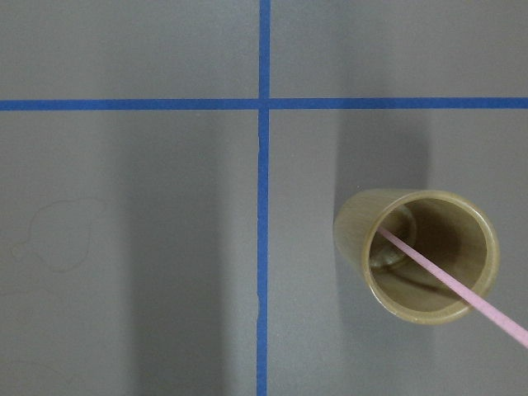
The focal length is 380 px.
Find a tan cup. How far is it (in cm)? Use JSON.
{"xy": [437, 222], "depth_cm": 29.9}
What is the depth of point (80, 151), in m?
0.37
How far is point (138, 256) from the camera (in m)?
0.37
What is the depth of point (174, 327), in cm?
37.1
